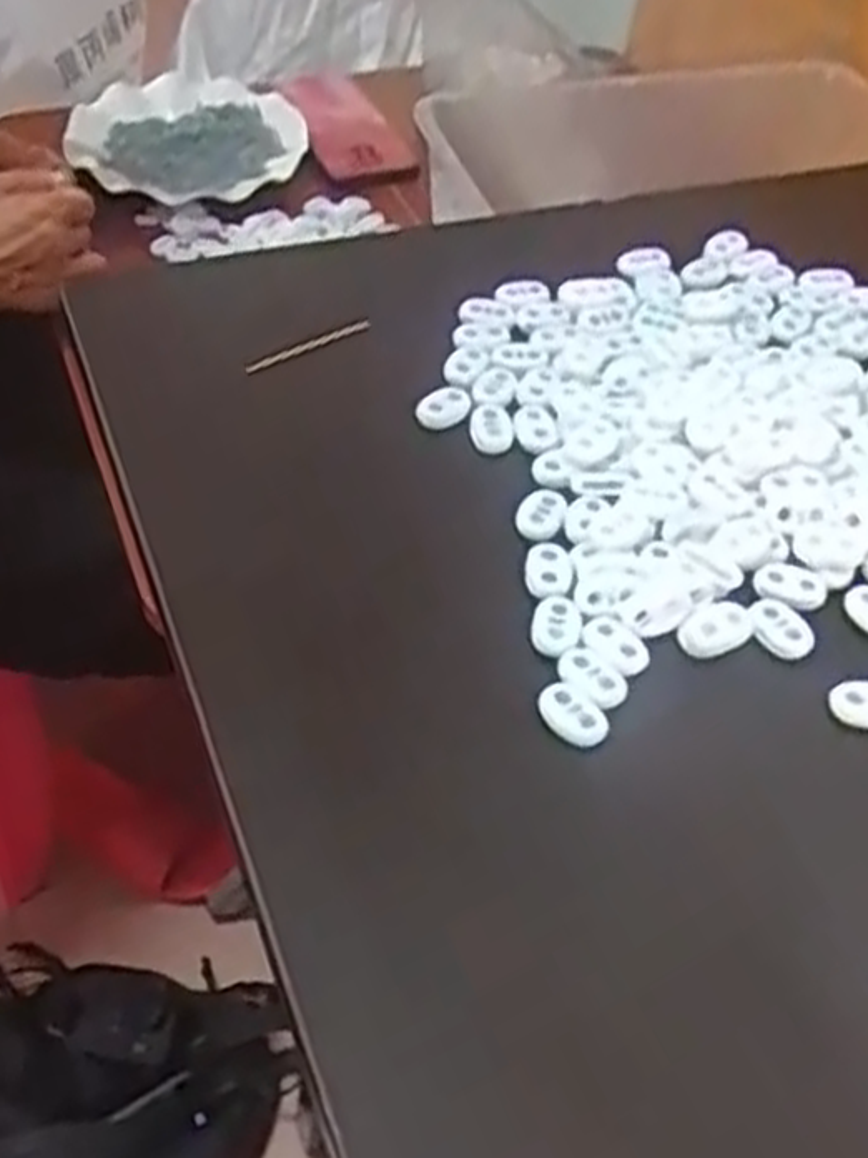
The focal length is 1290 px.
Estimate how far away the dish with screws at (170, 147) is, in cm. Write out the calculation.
Edge pixels: (67, 123), (305, 156)
Physical size ~ 18.8 cm
Apparent size = sqrt((305 - 67)**2 + (156 - 123)**2) = 240 px
Depth = focal length * physical size / apparent size = 1290 * 18.8 / 240 = 101.0 cm
